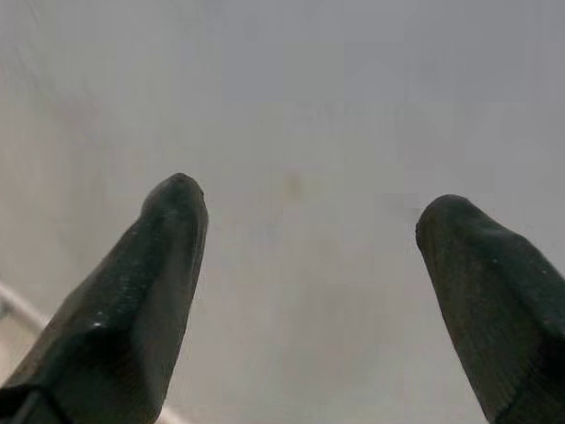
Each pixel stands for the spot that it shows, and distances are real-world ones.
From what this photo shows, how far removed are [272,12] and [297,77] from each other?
0.112 ft

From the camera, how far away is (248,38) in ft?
0.677

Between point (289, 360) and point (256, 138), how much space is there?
211 mm

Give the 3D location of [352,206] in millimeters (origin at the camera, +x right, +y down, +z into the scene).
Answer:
(42, -3, 231)

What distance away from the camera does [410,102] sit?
18.5cm

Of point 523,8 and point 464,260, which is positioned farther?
point 523,8

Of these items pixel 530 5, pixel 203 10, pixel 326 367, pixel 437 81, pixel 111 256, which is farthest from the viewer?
pixel 326 367

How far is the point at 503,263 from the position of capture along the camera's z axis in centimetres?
6.9

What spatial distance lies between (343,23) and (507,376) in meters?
0.164

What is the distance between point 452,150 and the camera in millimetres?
187

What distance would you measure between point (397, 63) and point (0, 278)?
32.61 inches

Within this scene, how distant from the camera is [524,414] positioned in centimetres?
6.4

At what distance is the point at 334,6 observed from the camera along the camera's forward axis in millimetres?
178

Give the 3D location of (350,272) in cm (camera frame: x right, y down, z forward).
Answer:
(4.5, 4.0, 25.4)

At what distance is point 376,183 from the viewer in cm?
21.5

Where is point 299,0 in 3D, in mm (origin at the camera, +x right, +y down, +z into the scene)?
(8, -103, 184)

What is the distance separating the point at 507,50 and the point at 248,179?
0.163 meters

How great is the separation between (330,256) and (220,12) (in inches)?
6.35

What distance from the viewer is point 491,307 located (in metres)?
0.069

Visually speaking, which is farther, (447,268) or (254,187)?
(254,187)

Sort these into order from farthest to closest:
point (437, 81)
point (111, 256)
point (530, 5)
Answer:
point (437, 81), point (530, 5), point (111, 256)

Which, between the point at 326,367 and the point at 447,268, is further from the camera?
the point at 326,367

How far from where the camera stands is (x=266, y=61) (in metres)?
0.209
